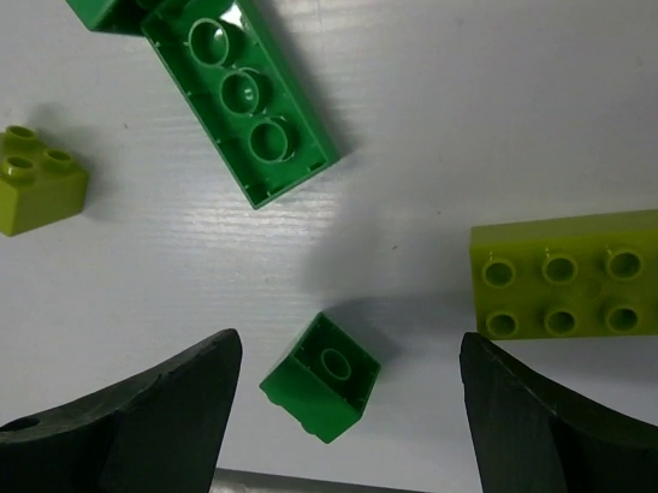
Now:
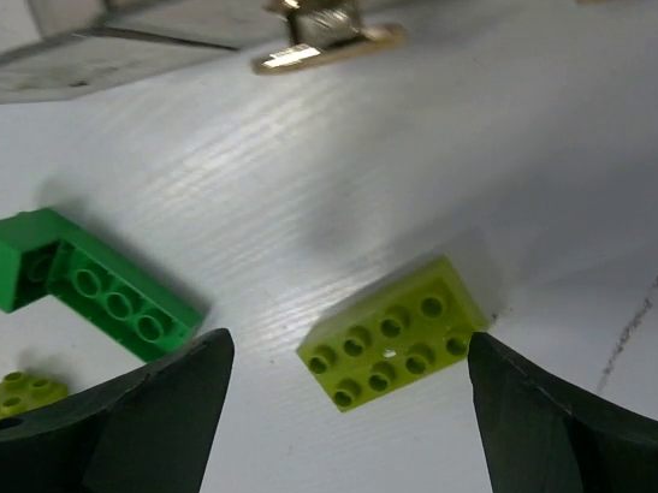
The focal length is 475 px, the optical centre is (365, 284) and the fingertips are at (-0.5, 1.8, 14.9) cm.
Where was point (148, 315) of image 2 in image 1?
[275, 122]
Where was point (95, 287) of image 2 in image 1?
[217, 55]
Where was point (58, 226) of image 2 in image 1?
out of view
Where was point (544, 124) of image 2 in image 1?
out of view
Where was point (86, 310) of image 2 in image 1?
[184, 81]
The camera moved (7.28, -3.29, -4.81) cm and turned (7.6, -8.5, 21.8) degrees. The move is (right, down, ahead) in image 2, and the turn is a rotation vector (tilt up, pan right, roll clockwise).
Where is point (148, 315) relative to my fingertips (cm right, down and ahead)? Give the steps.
In image 1: (275, 122)
Lens distortion: small
Without the rotation = (275, 122) rotated by (-7.6, 8.5, -21.8) degrees = (308, 220)
Disparity in x = 308 - 148 = 160 px
Pixels from centre = 308 - 365 = -57 px
Depth = (focal length * move right - pixels from centre * move ahead) / disparity = (475 * 7.28 - (-57) * (-4.81)) / 160 = (3458 - 274.17) / 160 = 3183.83 / 160 = 19.9 cm
Right of the camera = (x - centre x) * depth / focal length = (148 - 365) * 19.9 / 475 = -9.1 cm
Down from the camera = (y - centre y) * depth / focal length = (315 - 284) * 19.9 / 475 = 1.3 cm
Offset = (right, down, depth) - fingertips = (-9.1, 1.3, 19.9) - (-0.5, 1.8, 14.9) = (-8.6, -0.5, 5.0) cm
Is that point where the fingertips would close? no
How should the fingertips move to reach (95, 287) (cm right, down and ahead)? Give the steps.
In image 1: (217, 55)
Lens distortion: small
Without the rotation = (217, 55) rotated by (-7.6, 8.5, -21.8) degrees = (239, 186)
Disparity in x = 239 - 95 = 144 px
Pixels from centre = 239 - 365 = -126 px
Depth = (focal length * move right - pixels from centre * move ahead) / disparity = (475 * 7.28 - (-126) * (-4.81)) / 144 = (3458 - 606.06) / 144 = 2851.94 / 144 = 19.8 cm
Right of the camera = (x - centre x) * depth / focal length = (95 - 365) * 19.8 / 475 = -11.3 cm
Down from the camera = (y - centre y) * depth / focal length = (287 - 284) * 19.8 / 475 = 0.1 cm
Offset = (right, down, depth) - fingertips = (-11.3, 0.1, 19.8) - (-0.5, 1.8, 14.9) = (-10.8, -1.7, 4.9) cm
Is that point where the fingertips would close? no
